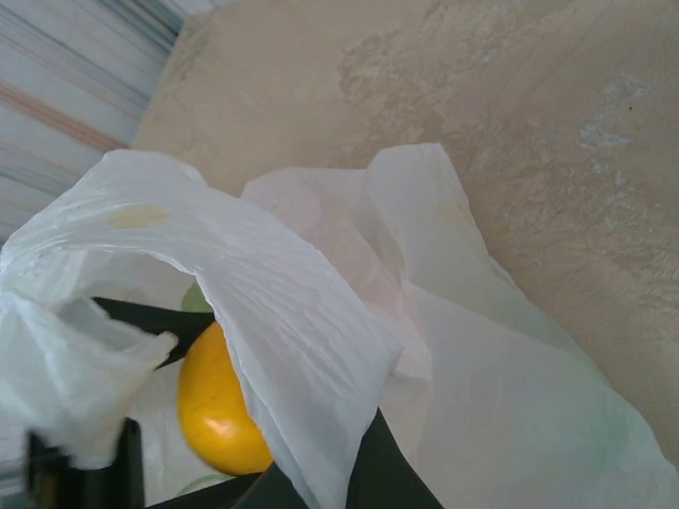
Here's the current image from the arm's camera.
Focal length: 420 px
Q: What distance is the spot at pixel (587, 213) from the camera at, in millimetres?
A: Approx. 275 millimetres.
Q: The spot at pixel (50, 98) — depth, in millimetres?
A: Approx. 689 millimetres.
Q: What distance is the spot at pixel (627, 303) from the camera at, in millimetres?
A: Approx. 247 millimetres.
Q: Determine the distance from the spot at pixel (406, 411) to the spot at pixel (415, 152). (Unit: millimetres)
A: Approx. 213 millimetres.
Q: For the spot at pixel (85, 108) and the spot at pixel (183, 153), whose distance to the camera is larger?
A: The spot at pixel (85, 108).
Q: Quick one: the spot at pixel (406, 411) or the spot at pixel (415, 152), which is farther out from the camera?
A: The spot at pixel (415, 152).
